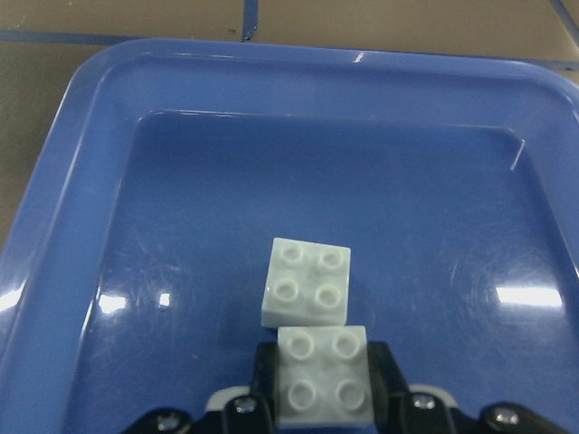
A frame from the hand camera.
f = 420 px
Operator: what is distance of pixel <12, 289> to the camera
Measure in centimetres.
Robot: 14.4 cm
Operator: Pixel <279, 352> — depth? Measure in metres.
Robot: 0.146 m
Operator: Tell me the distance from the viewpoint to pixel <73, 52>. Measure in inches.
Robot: 10.0 in
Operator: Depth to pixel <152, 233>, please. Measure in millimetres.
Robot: 191 mm
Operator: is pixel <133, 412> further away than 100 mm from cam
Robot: yep
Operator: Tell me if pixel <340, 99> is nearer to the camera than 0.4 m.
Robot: yep
